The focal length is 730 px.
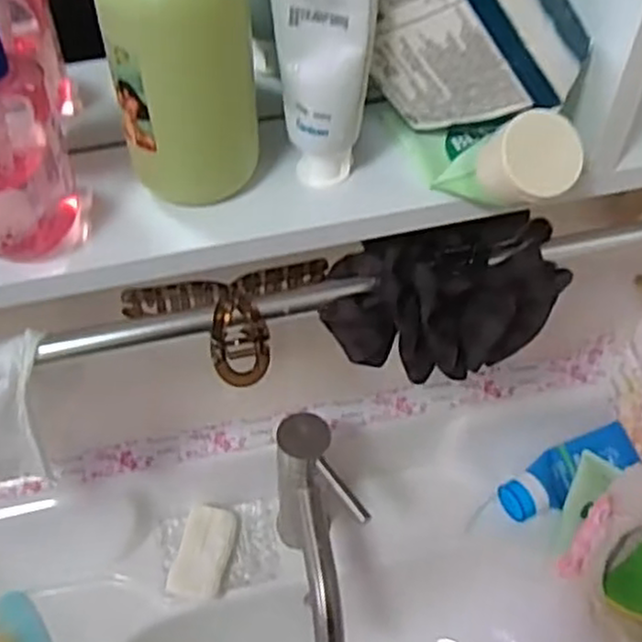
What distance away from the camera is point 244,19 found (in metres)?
0.34

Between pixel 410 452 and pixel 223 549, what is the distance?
20.5cm

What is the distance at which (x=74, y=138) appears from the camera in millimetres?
445

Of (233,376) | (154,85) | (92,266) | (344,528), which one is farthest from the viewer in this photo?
(344,528)

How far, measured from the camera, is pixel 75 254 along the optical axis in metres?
0.37

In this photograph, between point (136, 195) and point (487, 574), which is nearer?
point (136, 195)

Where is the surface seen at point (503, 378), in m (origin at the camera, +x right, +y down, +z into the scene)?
(0.178, 0.056, 0.744)

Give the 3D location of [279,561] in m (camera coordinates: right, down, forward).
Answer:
(-0.042, 0.233, 0.712)

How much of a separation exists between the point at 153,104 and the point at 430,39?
13.4 cm

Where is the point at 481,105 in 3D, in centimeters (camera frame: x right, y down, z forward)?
(8.0, -10.9, 37.4)

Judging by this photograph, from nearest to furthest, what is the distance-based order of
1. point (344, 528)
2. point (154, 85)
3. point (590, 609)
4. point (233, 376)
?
point (154, 85), point (233, 376), point (590, 609), point (344, 528)

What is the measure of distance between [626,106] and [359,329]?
183mm

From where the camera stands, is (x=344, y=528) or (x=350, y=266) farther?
(x=344, y=528)

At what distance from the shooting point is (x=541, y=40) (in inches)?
13.60

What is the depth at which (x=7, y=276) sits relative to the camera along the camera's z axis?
35.7 cm

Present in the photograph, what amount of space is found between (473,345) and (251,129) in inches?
7.11

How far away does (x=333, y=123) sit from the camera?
0.36 m

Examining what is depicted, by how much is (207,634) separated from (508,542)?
30.9 cm

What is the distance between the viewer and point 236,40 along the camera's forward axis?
0.34 m

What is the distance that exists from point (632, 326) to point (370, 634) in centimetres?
40.3

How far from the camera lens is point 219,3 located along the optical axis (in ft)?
1.07

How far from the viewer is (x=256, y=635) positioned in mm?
737

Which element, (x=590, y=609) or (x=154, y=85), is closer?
(x=154, y=85)
